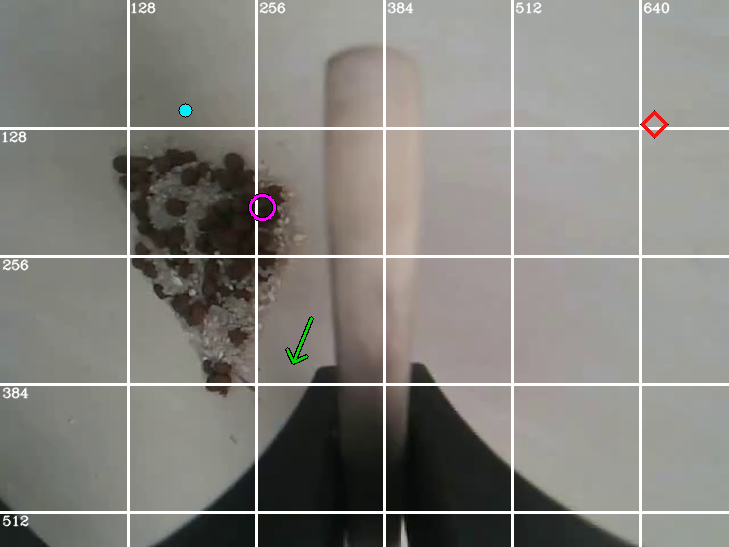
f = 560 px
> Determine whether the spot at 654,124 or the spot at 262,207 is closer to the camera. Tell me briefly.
Going with the spot at 654,124.
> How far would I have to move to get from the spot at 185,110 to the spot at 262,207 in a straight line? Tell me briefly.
0.056 metres or so.
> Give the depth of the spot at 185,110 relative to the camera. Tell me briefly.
Close to 0.227 metres.
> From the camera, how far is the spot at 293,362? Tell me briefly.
It's roughly 0.225 metres from the lens.
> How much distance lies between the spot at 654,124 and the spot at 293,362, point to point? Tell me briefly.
Around 0.151 metres, point to point.
